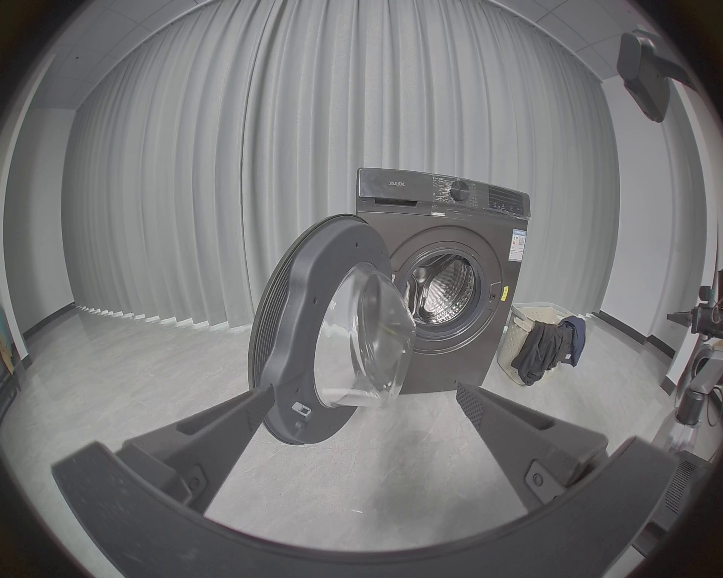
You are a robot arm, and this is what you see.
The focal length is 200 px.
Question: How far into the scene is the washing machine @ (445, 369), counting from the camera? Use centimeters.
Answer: 72.5

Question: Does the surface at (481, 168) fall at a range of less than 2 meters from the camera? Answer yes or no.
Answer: yes

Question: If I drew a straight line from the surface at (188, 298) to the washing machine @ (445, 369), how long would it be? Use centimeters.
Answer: 162.2

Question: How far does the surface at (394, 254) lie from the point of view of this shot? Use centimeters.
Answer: 58.3

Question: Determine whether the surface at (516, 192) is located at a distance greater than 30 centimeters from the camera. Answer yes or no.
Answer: yes

